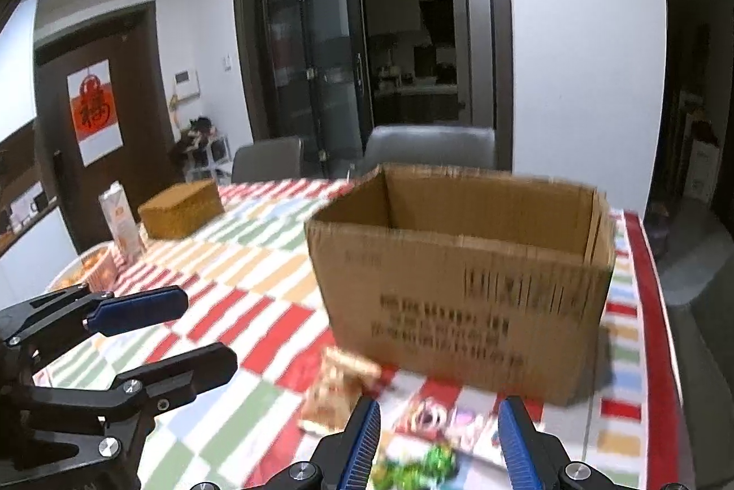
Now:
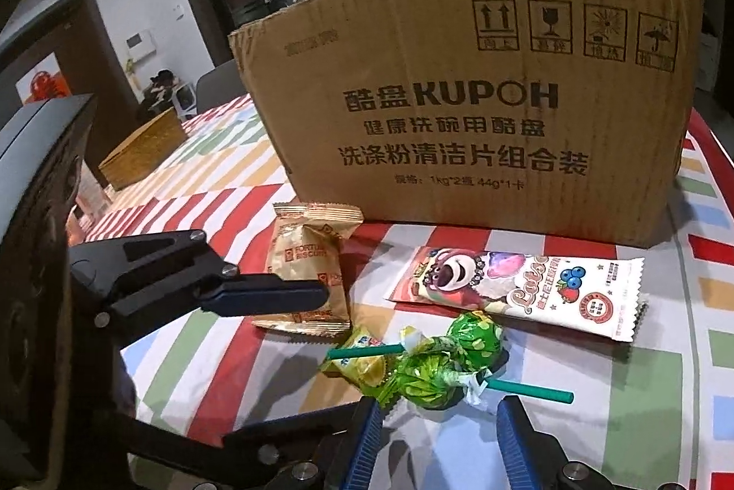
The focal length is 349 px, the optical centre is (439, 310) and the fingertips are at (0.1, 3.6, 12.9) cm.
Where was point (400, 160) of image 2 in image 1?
[409, 340]
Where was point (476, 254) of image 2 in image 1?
[449, 406]
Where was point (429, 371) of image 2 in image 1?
[411, 476]
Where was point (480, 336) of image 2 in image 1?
[443, 459]
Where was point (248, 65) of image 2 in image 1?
[315, 250]
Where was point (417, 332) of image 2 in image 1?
[407, 451]
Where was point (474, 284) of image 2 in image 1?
[443, 428]
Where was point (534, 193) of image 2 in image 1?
[490, 371]
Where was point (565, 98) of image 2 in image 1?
[513, 328]
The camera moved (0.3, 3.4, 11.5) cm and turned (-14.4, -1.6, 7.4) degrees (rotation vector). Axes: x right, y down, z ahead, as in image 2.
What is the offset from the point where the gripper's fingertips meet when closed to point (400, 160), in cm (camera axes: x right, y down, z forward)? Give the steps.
Same point in image 1: (409, 340)
Lens distortion: too large to triangulate
Depth by eye ≈ 17.4 cm
Right of the camera ≈ -2.1 cm
Down from the camera ≈ -8.0 cm
From the fingertips = (right, down, depth) - fingertips = (-2.1, -8.0, 17.4) - (0.1, 3.6, 12.9) = (-2.2, -11.6, 4.5) cm
Would closing now pinch that exact spot? no
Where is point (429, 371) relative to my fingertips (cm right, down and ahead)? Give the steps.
Same point in image 1: (411, 476)
Lens distortion: small
Corrected for the turn = (411, 476) rotated by (14.4, 1.6, -7.4) degrees = (437, 380)
Shift in y = 380 - 371 = 9 px, too small to triangulate
Depth by eye ≈ 13.3 cm
Right of the camera = (x - centre x) · depth / focal length = (429 - 439) · 13.3 / 349 = -0.4 cm
Down from the camera = (y - centre y) · depth / focal length = (371 - 310) · 13.3 / 349 = 2.3 cm
From the fingertips = (right, down, depth) - fingertips = (-0.4, 2.3, 13.3) - (0.1, 3.6, 12.9) = (-0.5, -1.3, 0.4) cm
Would closing now pinch that exact spot? maybe
